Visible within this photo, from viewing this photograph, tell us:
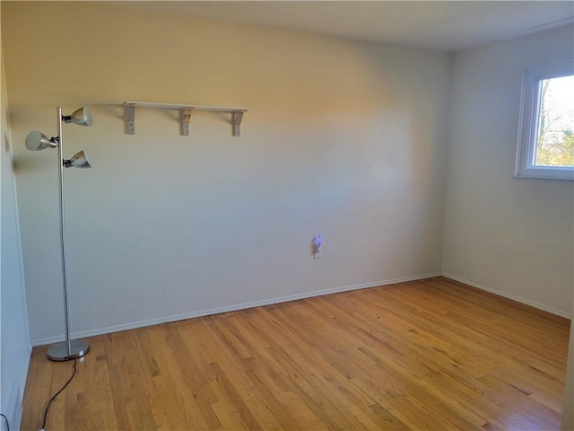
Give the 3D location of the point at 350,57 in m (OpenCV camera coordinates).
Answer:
(0.58, -1.44, 3.68)

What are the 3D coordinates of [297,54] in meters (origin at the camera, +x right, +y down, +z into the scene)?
(0.09, -1.38, 3.45)

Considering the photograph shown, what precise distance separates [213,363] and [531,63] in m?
3.55

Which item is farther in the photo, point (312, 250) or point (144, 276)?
point (312, 250)

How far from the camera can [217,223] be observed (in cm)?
333

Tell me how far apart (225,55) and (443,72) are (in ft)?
7.59

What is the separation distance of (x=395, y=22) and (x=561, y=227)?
217 centimetres

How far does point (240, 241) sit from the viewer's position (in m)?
3.44

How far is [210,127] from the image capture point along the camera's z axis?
3209mm

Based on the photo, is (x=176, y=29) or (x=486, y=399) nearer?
(x=486, y=399)

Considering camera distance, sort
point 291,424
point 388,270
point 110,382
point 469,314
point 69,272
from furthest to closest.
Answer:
point 388,270, point 469,314, point 69,272, point 110,382, point 291,424

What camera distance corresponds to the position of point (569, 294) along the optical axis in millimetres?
3309

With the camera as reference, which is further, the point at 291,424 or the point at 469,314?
the point at 469,314

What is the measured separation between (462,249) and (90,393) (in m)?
3.61

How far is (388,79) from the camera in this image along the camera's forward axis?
3.89 metres

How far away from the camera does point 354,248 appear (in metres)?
3.98

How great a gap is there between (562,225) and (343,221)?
182 centimetres

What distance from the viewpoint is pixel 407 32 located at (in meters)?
3.44

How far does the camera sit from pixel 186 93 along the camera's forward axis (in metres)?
3.09

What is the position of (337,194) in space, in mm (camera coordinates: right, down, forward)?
(479, -199, 3809)

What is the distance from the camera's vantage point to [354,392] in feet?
7.48

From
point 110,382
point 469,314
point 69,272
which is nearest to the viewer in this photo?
point 110,382

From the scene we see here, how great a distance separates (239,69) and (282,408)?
8.16ft
